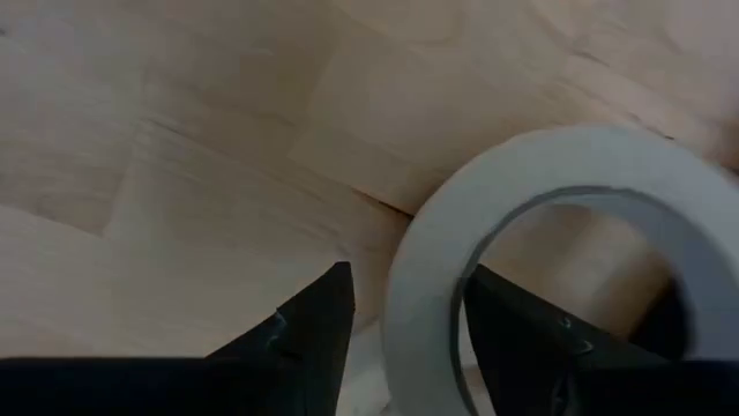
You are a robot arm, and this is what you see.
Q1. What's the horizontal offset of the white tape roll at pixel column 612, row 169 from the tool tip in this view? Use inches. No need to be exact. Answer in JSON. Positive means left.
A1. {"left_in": -2}

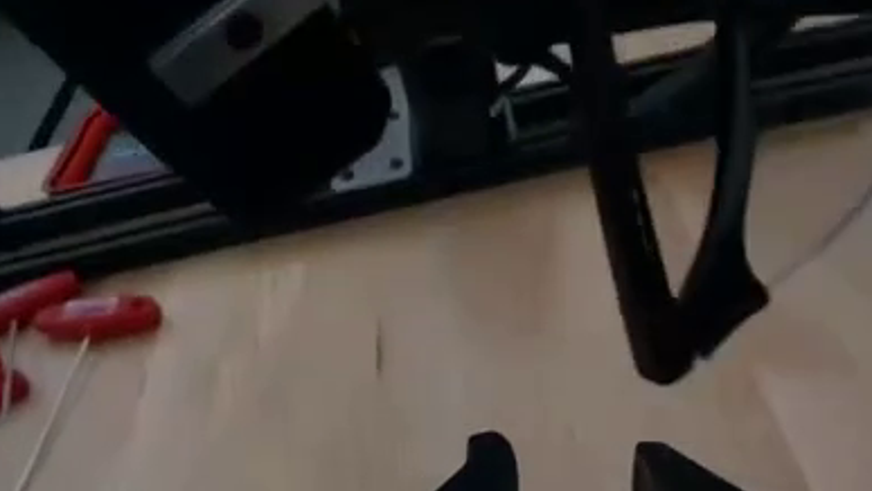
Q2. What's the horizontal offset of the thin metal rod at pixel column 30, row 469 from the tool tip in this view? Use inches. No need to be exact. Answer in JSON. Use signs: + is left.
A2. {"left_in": 10}

